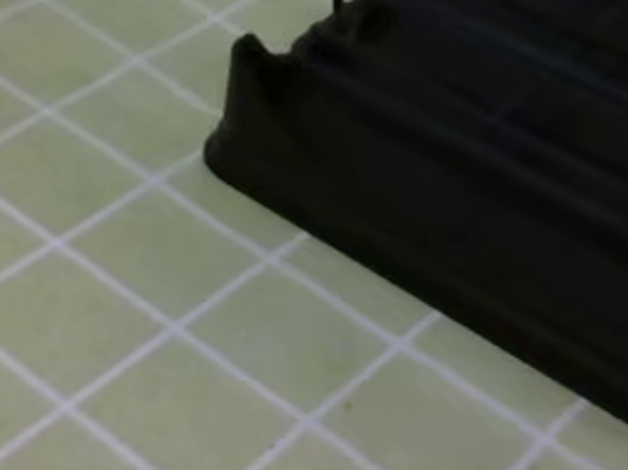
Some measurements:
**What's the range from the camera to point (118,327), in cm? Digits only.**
39.1

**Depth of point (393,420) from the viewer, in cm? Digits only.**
37.6

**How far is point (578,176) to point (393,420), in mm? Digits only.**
101

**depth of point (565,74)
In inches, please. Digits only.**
18.5

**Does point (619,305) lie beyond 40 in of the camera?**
No

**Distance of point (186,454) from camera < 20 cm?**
No

